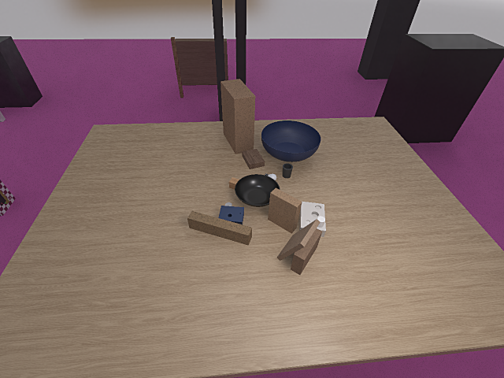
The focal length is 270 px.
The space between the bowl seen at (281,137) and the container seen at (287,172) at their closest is 2 centimetres.
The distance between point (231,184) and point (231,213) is 14 centimetres.
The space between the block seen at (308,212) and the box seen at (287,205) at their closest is 1 centimetre.
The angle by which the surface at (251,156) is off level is 1 degree.
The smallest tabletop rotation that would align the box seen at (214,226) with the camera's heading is 73 degrees.
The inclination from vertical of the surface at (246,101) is 1 degree.
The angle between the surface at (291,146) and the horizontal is 1 degree.
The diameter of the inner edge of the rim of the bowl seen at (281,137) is 24 centimetres.
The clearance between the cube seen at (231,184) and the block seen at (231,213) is 11 centimetres.
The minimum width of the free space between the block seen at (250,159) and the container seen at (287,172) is 8 centimetres.
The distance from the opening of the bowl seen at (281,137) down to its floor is 8 centimetres.
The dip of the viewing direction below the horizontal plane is 44 degrees.
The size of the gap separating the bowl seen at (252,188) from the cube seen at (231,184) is 1 centimetre.
